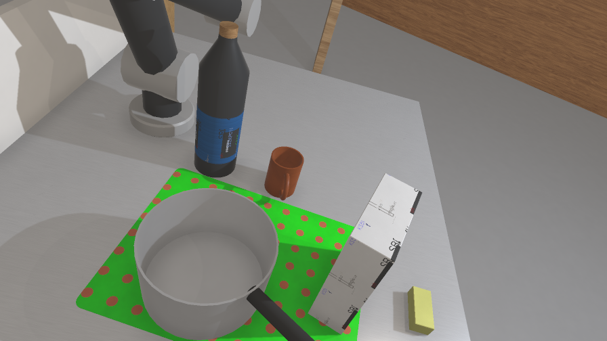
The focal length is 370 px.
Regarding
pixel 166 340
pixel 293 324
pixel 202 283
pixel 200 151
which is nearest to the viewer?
pixel 293 324

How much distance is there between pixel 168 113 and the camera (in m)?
0.814

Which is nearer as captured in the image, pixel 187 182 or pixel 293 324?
pixel 293 324

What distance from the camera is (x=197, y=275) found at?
0.604m

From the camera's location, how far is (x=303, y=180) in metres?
0.830

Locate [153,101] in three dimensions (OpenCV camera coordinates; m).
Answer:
(-0.320, -0.148, 0.785)

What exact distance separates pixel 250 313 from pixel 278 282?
8.8cm

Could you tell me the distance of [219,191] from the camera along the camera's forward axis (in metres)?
0.600

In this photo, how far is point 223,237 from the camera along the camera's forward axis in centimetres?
66.8

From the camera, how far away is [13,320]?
49.9cm

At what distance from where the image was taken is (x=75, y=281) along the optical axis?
555mm

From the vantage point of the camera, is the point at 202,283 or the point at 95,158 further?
the point at 95,158

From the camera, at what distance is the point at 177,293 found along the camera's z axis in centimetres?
57.3

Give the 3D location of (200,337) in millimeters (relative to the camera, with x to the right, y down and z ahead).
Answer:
(-148, 240, 529)

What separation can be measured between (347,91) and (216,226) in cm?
68.6

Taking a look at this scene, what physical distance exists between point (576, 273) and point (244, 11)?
6.046 feet

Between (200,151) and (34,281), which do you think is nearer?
(34,281)

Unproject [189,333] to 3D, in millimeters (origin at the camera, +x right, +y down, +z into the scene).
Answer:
(-161, 229, 518)

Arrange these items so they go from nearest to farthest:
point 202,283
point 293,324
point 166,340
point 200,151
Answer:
1. point 293,324
2. point 166,340
3. point 202,283
4. point 200,151

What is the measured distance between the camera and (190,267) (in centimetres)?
61.0

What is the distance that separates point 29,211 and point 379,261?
0.580 meters

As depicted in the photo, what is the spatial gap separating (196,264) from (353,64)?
2.403 m

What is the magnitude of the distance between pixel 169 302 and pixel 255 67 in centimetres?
83.2
